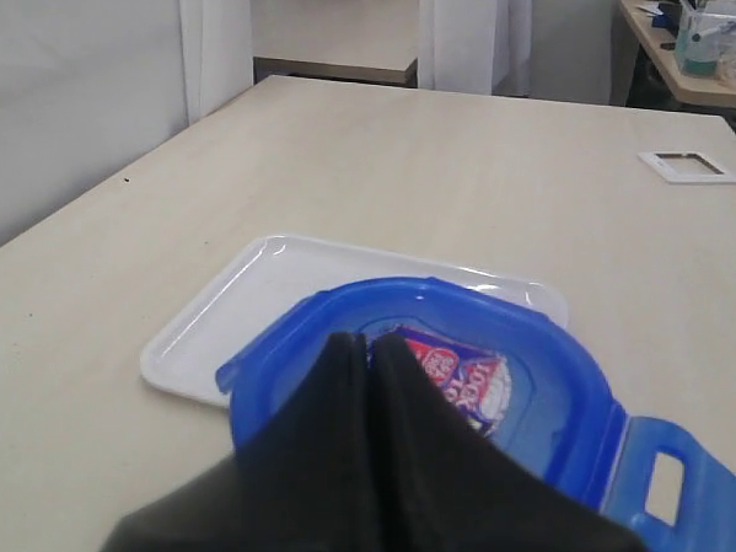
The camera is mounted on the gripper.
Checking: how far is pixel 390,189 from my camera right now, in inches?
23.9 in
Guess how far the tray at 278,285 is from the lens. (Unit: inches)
18.2 in
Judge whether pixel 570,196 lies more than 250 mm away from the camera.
Yes
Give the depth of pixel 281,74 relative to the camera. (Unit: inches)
45.3 in
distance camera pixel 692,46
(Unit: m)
1.095 m
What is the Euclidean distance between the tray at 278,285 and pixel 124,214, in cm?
19.3 cm
